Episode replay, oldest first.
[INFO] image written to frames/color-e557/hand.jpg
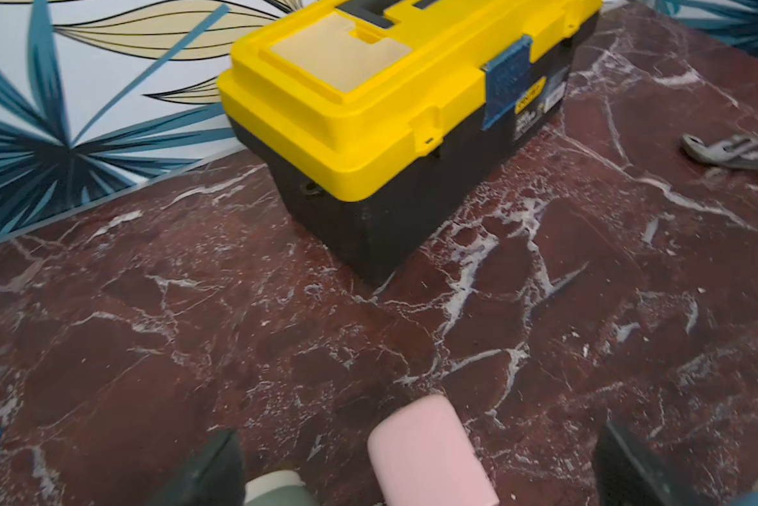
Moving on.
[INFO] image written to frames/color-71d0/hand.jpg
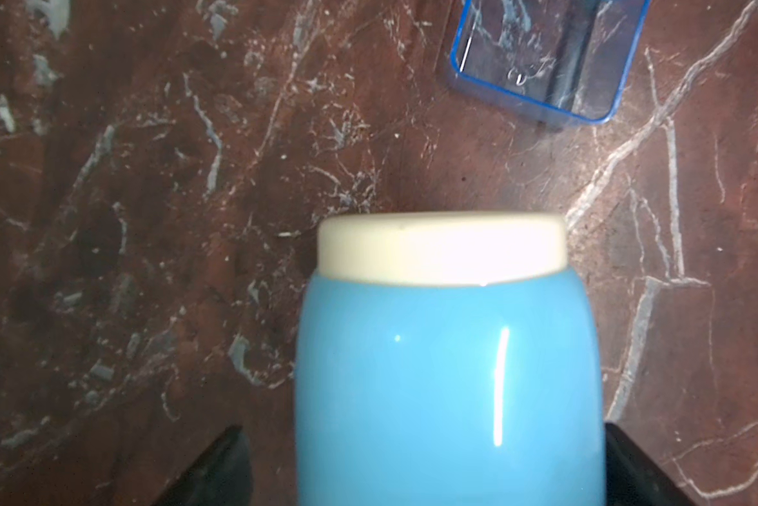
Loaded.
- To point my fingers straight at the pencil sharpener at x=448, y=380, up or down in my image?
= up
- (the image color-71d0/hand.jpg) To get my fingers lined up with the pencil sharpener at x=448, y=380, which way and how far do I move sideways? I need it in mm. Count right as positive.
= +4
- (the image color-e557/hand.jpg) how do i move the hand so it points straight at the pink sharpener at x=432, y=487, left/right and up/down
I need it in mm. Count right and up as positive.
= (+6, -144)
